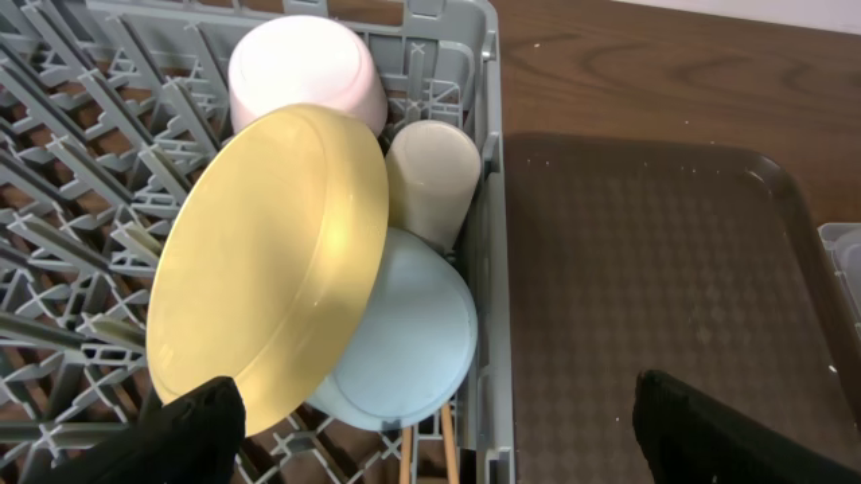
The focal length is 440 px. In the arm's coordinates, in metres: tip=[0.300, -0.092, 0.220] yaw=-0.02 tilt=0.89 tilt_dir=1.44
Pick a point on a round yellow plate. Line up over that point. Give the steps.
Round yellow plate: pixel (269, 256)
Where the gripper would land: (391, 422)
Error right in the picture ≈ -0.060 m
Error up in the picture ≈ 0.067 m
Picture right, in the arm's axes = (cos(yaw), sin(yaw)) = (cos(-0.02), sin(-0.02)) = (1.000, -0.020)
Picture up, in the arm's axes = (-sin(yaw), cos(yaw)) = (0.020, 1.000)
Move = error right · picture right + error up · picture up = -0.060 · (1.000, -0.020) + 0.067 · (0.020, 1.000) = (-0.059, 0.068) m
Target = tip + move = (0.300, -0.092) + (-0.059, 0.068) = (0.241, -0.024) m
Length of the move = √((-0.059)² + 0.068²) = 0.090 m
Lined up before moving (within 0.02 m)? 0.090 ≥ 0.02, so no
